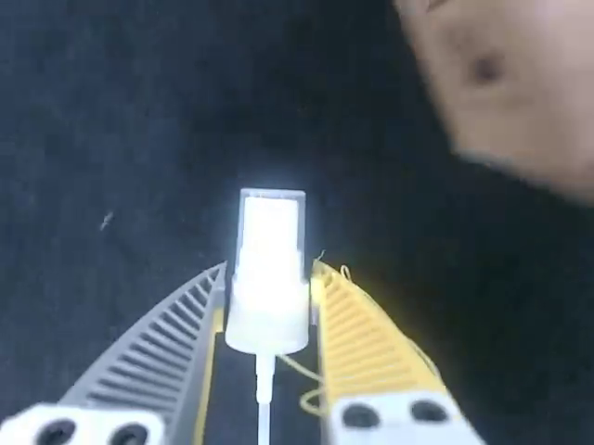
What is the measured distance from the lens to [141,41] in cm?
11.0

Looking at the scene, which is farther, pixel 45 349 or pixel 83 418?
pixel 45 349

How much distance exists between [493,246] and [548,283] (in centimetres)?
2.2

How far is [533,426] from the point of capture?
0.146m

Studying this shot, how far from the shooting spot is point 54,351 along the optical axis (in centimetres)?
13.3

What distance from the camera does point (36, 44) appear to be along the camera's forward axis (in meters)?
0.110

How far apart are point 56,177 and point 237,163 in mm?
51

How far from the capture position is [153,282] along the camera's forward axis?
5.01 inches

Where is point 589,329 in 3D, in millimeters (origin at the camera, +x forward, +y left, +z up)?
(135, -98, -36)

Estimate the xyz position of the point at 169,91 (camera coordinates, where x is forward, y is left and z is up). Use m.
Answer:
(0.113, 0.031, 0.033)

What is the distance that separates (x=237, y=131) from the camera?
11.6 centimetres

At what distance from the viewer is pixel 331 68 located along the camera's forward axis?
0.112 m

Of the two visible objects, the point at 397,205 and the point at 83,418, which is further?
the point at 397,205

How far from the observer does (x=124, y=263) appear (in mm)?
126

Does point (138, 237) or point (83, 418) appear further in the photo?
point (138, 237)

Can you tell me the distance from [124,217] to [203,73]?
0.153ft
